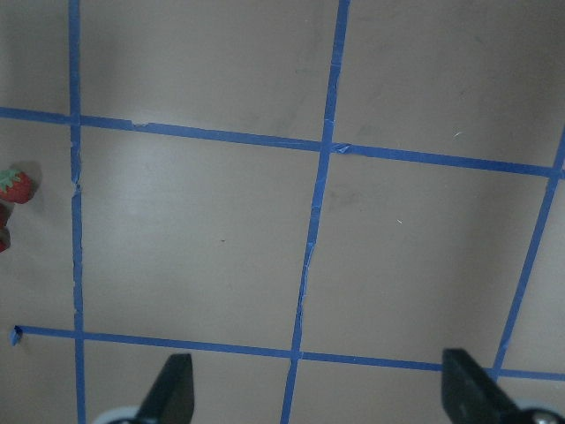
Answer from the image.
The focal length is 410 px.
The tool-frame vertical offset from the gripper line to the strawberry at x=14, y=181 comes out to 64 millimetres up.
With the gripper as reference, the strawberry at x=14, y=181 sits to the left.
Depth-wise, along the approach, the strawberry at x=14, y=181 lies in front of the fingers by 227 millimetres.
